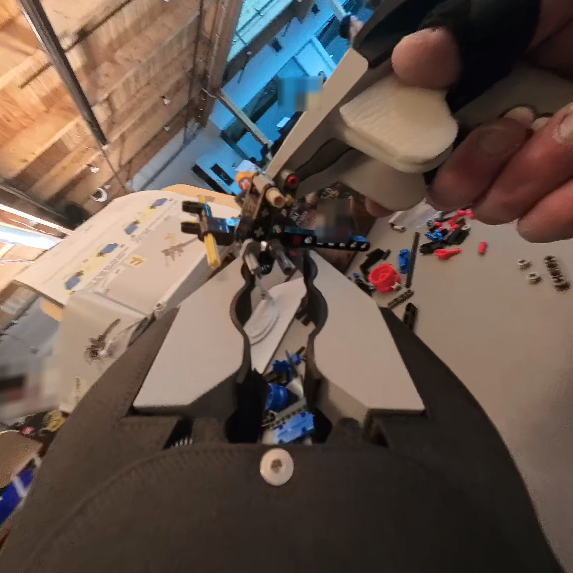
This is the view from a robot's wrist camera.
What's the distance from my viewpoint to the spot at (532, 285)? In cm, please. Just the number.
Answer: 20.8
Range to the spot at (541, 118)? In cm, please. Just the number.
Answer: 11.0
What's farther from the viewpoint: the spot at (382, 390) or the spot at (370, 62)?
Answer: spot at (370, 62)
I'm trying to figure out how much farther back the spot at (524, 405) is than the spot at (303, 176). Any idea? In cm, please. Just the number.
Answer: 2.6
How far into the scene is the spot at (530, 293), counting from the camera? In cm, please. Just the number.
Answer: 20.6
